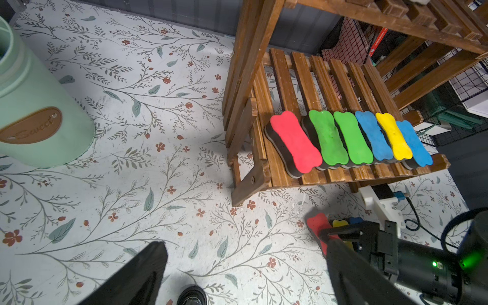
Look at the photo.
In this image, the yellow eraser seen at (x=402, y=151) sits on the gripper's right.
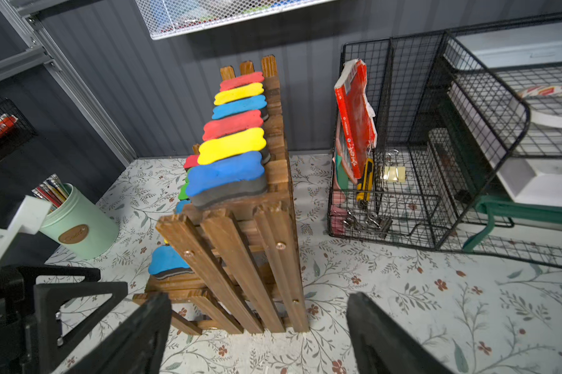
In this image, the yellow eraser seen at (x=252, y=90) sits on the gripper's left.
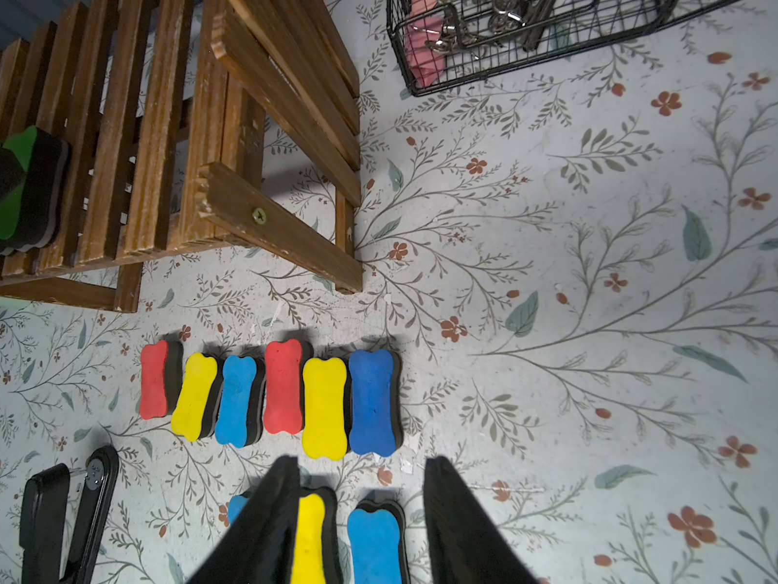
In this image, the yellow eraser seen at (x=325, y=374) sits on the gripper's left.
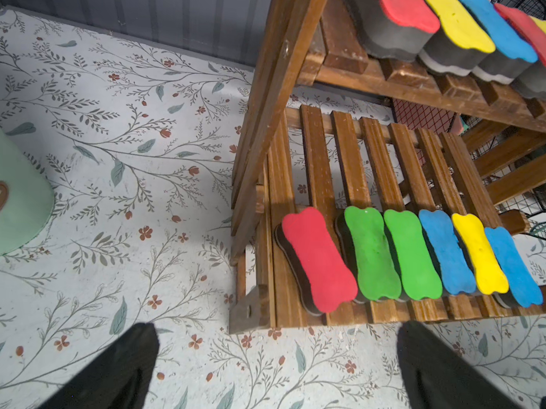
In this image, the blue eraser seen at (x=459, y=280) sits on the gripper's right.
